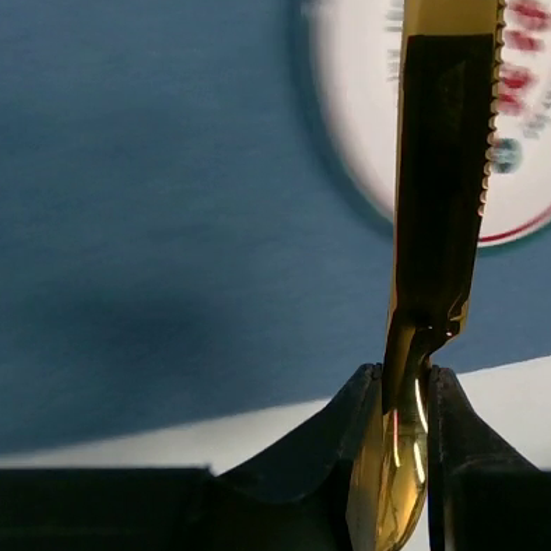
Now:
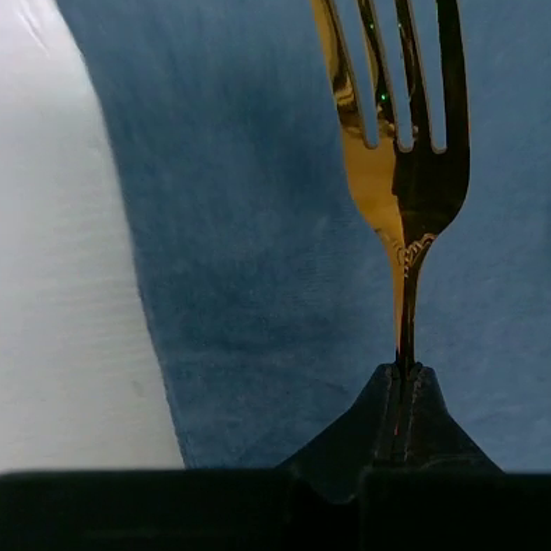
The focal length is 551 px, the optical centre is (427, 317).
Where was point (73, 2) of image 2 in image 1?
out of view
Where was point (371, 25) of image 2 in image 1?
out of view
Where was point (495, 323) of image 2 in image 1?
[210, 105]
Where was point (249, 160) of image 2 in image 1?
out of view
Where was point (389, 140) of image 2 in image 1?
out of view
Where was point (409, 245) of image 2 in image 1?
moved
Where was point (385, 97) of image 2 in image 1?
out of view
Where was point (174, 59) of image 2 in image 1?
out of view
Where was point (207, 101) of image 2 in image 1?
out of view
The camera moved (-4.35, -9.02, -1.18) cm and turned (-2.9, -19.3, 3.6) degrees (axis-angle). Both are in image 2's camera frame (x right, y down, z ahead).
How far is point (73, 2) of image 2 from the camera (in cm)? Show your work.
Match in image 1: out of view, so can't triangulate
Estimated depth ~ 14.6 cm
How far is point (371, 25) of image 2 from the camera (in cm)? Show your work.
Match in image 1: out of view, so can't triangulate
Estimated depth ~ 11.2 cm
